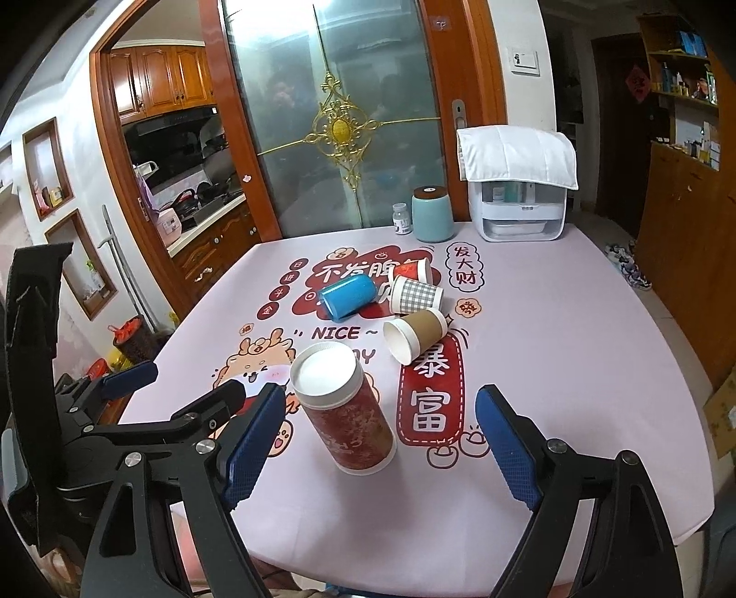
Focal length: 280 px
[INFO] camera depth of the spot at (458, 337) (mm): 466
[INFO] depth at the spot at (201, 196) (mm): 1801
[INFO] the spot at (579, 206) depth estimate (mm): 2365
[INFO] distance from camera to the spot at (552, 181) (mm): 525
[INFO] the spot at (534, 274) depth (from camera) (mm): 564
[INFO] nearer of the spot at (405, 167) and the spot at (413, 524): spot at (413, 524)
[INFO] 3D distance between the spot at (552, 181) and the spot at (458, 337) (mm): 454
